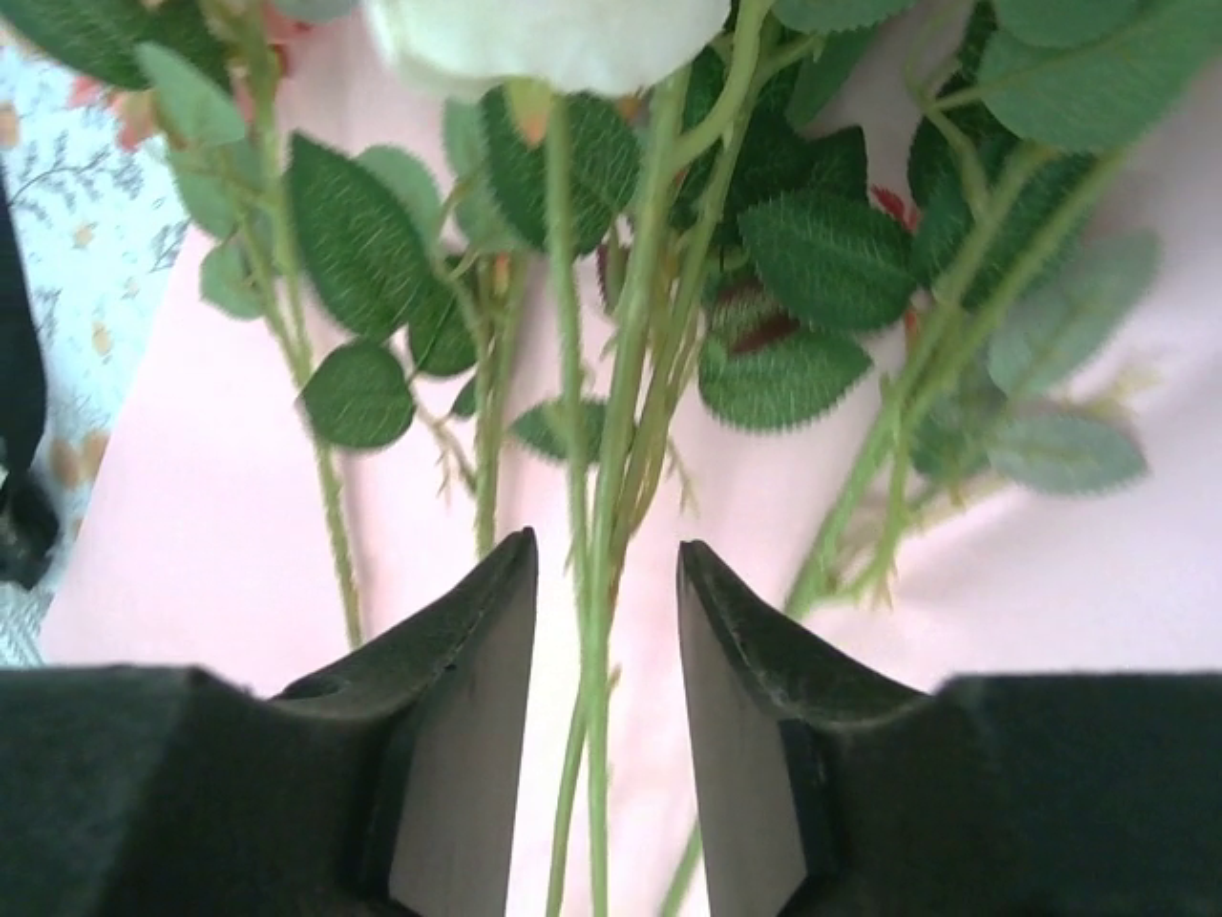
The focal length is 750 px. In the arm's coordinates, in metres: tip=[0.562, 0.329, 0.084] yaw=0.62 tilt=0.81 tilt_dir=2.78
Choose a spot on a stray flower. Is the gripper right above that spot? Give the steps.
Stray flower: at (608, 48)
Where the gripper would land: (734, 478)
Error right in the image ≈ 0.015 m, ignoring height (the point only appears left of the landing spot because of the viewpoint)
Error up in the image ≈ 0.084 m
Image right, in the arm's axes = (cos(yaw), sin(yaw)) = (cos(0.62), sin(0.62)) = (0.814, 0.581)
Image up, in the arm's axes = (-sin(yaw), cos(yaw)) = (-0.581, 0.814)
Move = error right × image right + error up × image up = 0.015 × (0.814, 0.581) + 0.084 × (-0.581, 0.814) = (-0.037, 0.077) m
Target = tip + move = (0.562, 0.329) + (-0.037, 0.077) = (0.525, 0.406) m
Distance to move = √((-0.037)² + 0.077²) = 0.085 m
Lined up (within 0.02 m)? 0.085 ≥ 0.02, so no
